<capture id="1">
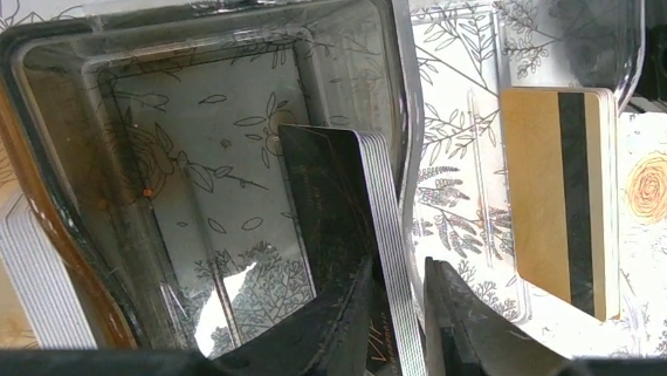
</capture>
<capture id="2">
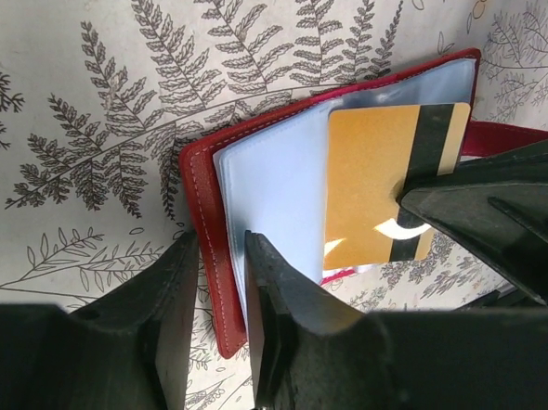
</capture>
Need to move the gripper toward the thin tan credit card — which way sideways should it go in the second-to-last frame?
right
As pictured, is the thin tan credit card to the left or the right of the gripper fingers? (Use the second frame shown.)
right
